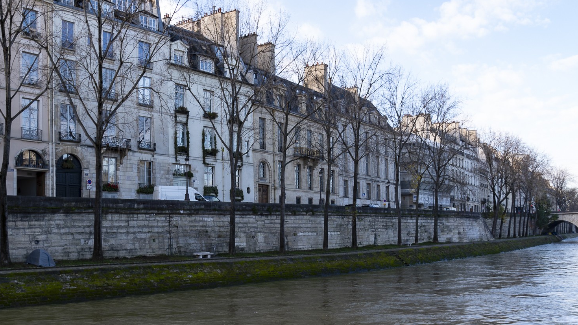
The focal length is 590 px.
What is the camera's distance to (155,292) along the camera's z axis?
60.1ft

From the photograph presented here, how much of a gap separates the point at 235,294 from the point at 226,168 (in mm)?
22585

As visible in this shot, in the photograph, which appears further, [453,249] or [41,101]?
[453,249]

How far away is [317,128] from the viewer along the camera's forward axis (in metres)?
49.6

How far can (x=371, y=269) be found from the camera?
28156mm

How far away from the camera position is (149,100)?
35.5m

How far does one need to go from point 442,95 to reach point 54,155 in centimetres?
2525

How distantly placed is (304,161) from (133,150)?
17361 mm

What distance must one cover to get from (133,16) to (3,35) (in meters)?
4.89

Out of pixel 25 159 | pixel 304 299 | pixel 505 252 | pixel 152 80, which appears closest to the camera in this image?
pixel 304 299

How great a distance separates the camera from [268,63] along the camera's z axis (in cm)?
2760

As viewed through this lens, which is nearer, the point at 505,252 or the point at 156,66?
the point at 156,66

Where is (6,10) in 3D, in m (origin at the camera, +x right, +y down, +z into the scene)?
(-9.71, -5.25, 19.89)

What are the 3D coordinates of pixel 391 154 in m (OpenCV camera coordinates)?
(10.67, -0.79, 61.97)

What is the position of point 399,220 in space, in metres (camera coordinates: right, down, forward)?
(6.95, 3.68, 37.11)

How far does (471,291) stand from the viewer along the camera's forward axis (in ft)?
63.9

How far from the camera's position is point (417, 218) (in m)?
40.0

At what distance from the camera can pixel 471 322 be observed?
13324 mm

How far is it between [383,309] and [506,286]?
7947 millimetres

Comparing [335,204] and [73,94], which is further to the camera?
[335,204]

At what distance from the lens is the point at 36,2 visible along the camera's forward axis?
3106 cm

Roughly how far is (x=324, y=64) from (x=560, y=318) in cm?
2818

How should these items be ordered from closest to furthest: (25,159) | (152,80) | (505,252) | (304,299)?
(304,299)
(25,159)
(152,80)
(505,252)
